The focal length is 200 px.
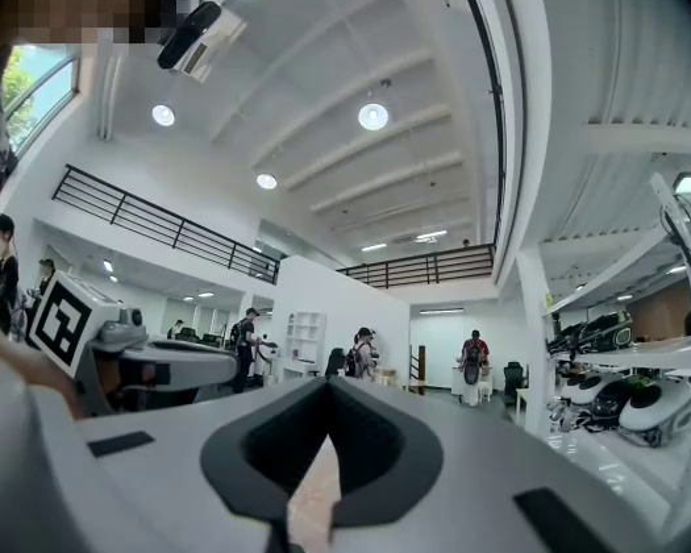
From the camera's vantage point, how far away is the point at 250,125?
4291mm

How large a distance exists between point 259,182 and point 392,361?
6.212 meters

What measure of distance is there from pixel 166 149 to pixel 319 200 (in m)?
5.032

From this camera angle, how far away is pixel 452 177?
513.2 centimetres

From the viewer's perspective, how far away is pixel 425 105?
11.881ft

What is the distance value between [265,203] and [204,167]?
2.151 m

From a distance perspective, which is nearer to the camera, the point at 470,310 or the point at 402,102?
the point at 402,102

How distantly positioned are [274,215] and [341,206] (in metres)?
2.331

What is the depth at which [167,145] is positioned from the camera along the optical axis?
3.675m

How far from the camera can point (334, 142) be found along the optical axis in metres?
4.843

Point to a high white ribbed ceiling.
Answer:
[349, 45]

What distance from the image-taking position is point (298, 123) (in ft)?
13.919

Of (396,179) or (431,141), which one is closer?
(431,141)

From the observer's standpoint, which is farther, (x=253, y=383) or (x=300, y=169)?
(x=300, y=169)

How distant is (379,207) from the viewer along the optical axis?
6.618 meters

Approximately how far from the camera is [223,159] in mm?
4972

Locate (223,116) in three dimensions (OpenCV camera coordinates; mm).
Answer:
(-3120, -4229, 3850)

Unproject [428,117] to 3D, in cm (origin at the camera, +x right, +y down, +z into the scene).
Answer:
(197.5, -370.4, 380.6)
